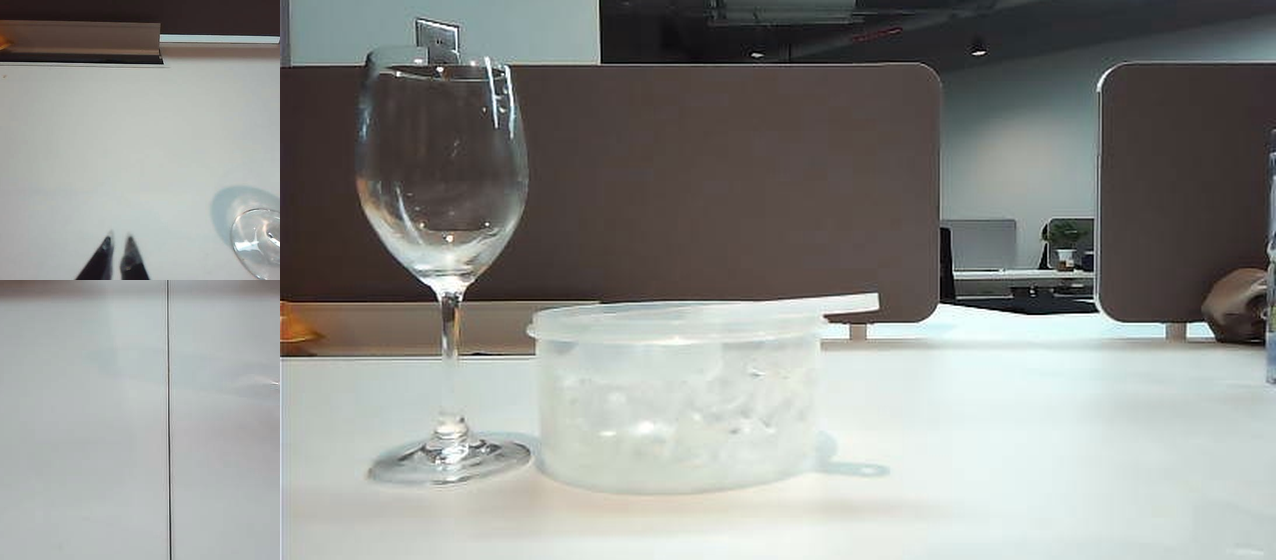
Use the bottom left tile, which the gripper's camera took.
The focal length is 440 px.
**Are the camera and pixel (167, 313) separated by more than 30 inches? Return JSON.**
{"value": false}

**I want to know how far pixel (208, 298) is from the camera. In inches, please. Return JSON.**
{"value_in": 22.9}

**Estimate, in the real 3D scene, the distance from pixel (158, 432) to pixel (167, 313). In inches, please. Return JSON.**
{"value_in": 9.5}

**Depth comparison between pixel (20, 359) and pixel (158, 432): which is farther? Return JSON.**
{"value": "pixel (20, 359)"}

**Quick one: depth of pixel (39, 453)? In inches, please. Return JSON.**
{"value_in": 12.9}

